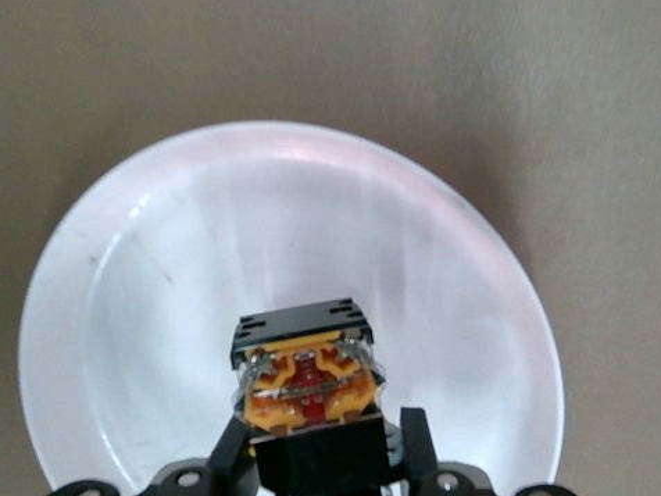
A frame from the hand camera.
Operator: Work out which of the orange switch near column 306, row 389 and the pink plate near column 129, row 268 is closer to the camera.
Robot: orange switch
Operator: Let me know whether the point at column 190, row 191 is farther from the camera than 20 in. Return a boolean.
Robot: False
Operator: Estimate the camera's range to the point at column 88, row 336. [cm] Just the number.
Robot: 20.3
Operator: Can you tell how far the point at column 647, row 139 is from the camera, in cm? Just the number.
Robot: 15.7
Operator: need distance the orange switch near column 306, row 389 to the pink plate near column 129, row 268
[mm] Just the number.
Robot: 96
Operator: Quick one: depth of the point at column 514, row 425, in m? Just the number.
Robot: 0.174
